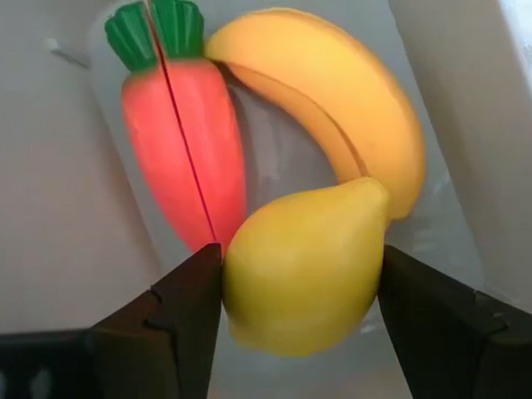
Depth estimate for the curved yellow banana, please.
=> 107 mm
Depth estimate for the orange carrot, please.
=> 111 mm
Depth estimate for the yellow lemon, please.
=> 82 mm
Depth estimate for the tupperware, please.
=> 96 mm
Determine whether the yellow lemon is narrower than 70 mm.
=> yes
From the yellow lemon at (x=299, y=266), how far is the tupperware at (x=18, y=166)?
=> 80 mm
